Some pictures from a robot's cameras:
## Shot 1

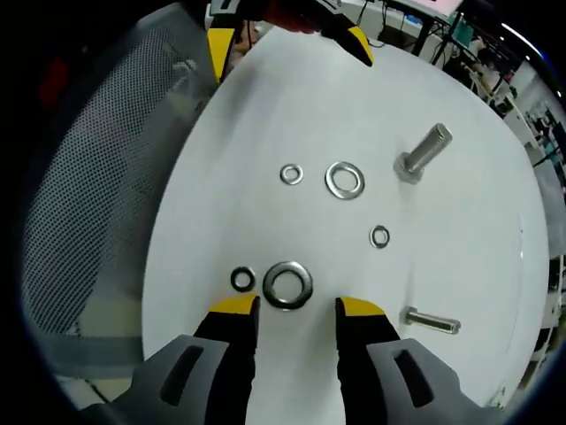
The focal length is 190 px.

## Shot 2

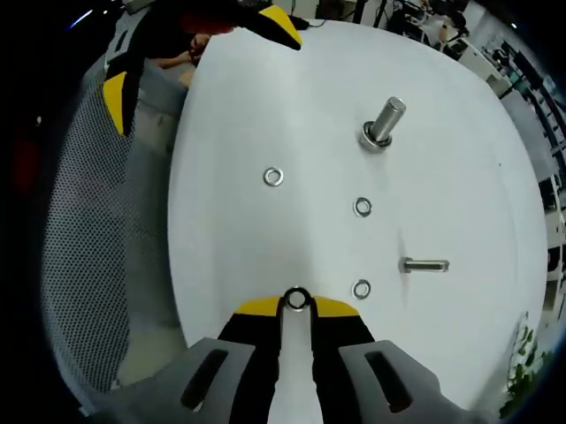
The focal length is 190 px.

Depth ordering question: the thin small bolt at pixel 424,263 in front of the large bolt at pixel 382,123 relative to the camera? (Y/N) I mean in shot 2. Y
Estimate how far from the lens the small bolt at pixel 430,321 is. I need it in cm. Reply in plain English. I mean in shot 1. By my estimate, the small bolt at pixel 430,321 is 8.9 cm from the camera.
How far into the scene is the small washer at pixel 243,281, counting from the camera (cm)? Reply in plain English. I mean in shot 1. The small washer at pixel 243,281 sits 12.8 cm from the camera.
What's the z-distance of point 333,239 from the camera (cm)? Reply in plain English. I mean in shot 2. Measured from the camera, point 333,239 is 16.2 cm away.
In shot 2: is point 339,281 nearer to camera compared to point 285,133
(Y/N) Y
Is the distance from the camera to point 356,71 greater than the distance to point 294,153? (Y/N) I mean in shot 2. Y
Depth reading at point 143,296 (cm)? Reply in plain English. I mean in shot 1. The z-distance from the camera to point 143,296 is 12.0 cm.
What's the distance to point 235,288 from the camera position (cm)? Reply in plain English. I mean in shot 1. Point 235,288 has a depth from the camera of 12.6 cm.
